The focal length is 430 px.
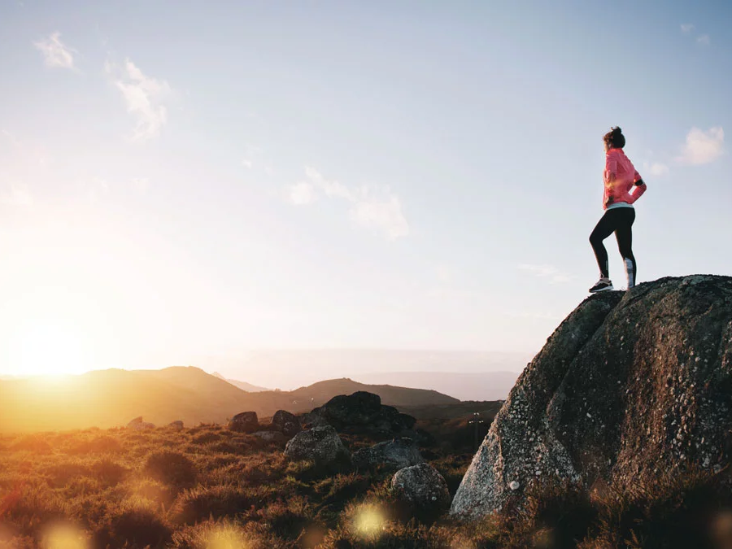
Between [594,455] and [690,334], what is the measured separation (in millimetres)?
2182

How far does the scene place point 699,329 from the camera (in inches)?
208

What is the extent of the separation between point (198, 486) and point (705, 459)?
514 inches

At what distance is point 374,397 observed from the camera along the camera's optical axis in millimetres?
40612

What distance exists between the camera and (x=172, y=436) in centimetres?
2614

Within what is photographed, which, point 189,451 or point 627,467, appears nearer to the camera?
point 627,467

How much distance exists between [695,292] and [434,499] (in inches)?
286

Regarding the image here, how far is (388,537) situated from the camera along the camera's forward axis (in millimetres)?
7100

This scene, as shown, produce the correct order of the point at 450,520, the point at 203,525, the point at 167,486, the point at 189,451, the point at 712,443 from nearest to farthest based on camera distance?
the point at 712,443
the point at 450,520
the point at 203,525
the point at 167,486
the point at 189,451

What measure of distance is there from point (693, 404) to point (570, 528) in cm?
218

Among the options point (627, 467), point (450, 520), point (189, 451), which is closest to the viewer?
point (627, 467)

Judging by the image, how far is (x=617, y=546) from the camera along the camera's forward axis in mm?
4314

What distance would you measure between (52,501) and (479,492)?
1104 centimetres

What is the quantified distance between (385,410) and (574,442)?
33711 mm

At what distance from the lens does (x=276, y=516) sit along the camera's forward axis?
1003 centimetres

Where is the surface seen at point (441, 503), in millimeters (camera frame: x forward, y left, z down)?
(9929, -1807, 5405)

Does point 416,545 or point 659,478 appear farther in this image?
point 416,545

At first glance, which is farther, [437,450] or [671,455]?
[437,450]

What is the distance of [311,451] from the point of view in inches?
723

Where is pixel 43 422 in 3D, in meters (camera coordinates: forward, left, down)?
(83.99, 59.94, 27.77)

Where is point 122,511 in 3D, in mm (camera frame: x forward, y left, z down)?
(10537, 5738, 5634)

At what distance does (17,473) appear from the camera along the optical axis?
15.5 m

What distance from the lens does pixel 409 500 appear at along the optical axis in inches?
386
